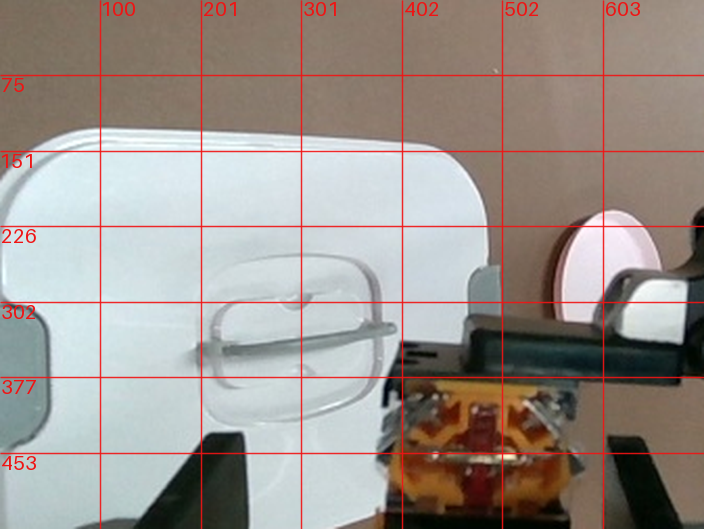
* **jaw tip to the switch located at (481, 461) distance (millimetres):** 15
